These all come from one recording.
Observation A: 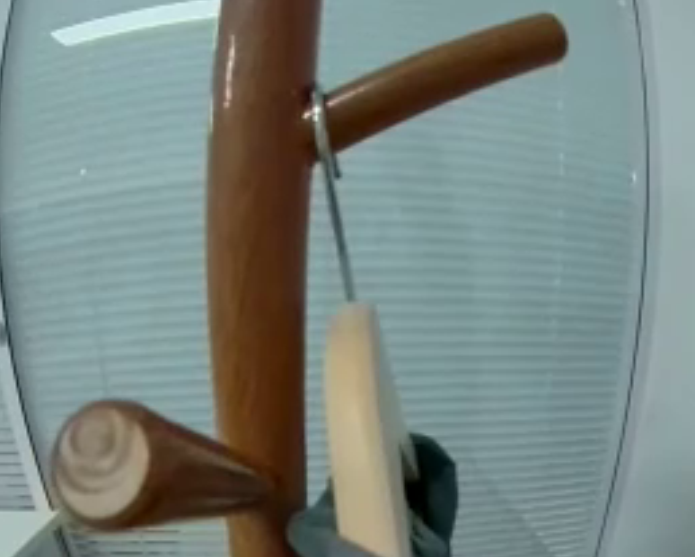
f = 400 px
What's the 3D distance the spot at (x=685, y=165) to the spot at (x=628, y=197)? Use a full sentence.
Taking depth into account, the spot at (x=685, y=165) and the spot at (x=628, y=197) are 10.9 centimetres apart.

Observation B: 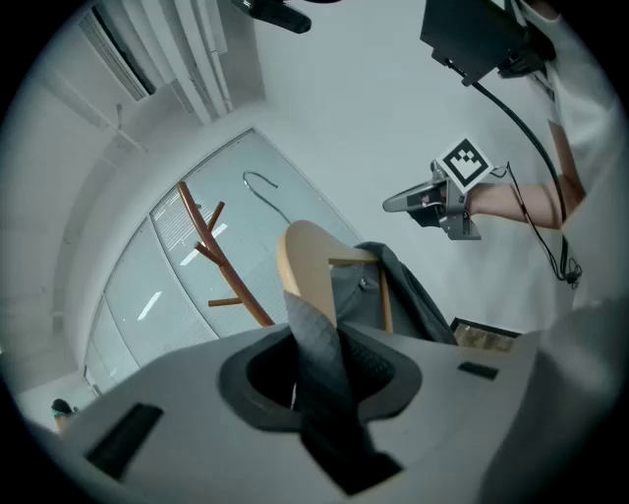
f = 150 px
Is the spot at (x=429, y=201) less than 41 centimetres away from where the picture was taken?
yes

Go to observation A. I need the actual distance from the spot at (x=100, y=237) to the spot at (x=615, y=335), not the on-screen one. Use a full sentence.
The real-world distance between the spot at (x=100, y=237) and the spot at (x=615, y=335) is approximately 80.9 centimetres.

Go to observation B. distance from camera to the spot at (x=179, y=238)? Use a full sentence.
Along the camera's viewing axis, the spot at (x=179, y=238) is 71.7 centimetres out.

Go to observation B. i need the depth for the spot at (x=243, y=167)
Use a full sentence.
The camera is separated from the spot at (x=243, y=167) by 81.3 centimetres.

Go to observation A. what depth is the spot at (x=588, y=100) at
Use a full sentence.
The spot at (x=588, y=100) is at a depth of 59.8 centimetres.

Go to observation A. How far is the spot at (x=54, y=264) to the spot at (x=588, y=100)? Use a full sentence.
The vector from the spot at (x=54, y=264) to the spot at (x=588, y=100) has a length of 83.5 centimetres.

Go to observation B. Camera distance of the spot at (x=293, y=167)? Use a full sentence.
The camera sees the spot at (x=293, y=167) at a depth of 85.5 centimetres.

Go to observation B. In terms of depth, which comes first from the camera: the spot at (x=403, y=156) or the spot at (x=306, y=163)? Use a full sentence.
Comparing the spot at (x=403, y=156) with the spot at (x=306, y=163), the nearer to the camera is the spot at (x=403, y=156).

